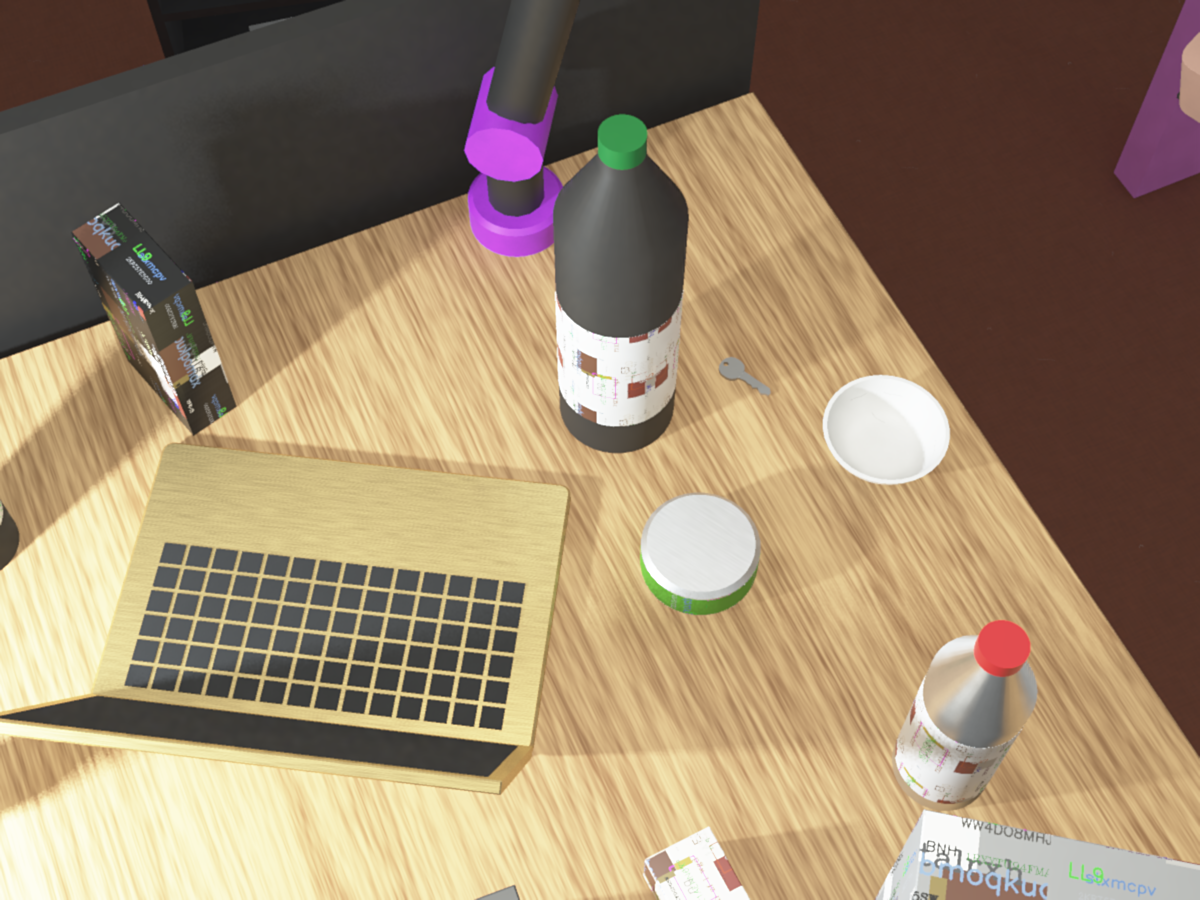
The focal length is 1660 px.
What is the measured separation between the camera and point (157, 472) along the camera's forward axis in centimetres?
122.8

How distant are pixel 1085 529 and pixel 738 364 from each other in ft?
3.621

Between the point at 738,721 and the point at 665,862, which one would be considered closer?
the point at 665,862

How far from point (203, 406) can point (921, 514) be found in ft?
1.770

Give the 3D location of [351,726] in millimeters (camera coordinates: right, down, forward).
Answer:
(-167, 186, 1115)

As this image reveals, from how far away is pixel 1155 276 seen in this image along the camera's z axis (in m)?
2.442

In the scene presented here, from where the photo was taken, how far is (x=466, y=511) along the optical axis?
1212 mm

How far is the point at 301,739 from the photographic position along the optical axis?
1.016 meters

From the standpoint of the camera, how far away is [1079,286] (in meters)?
2.432

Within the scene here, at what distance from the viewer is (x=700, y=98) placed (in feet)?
4.747

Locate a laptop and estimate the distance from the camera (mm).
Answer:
[327,621], 1167 mm

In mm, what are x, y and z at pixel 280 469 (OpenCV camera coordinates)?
(-237, 14, 1229)

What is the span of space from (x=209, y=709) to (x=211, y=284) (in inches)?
14.77

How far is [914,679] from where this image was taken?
116.0 centimetres

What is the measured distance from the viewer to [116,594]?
1.191 meters

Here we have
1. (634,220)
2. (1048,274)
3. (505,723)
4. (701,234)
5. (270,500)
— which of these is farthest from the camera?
(1048,274)

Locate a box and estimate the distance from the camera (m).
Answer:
(155, 317), 1.128 m

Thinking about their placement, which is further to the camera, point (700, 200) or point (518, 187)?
point (700, 200)

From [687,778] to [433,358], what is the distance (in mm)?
388
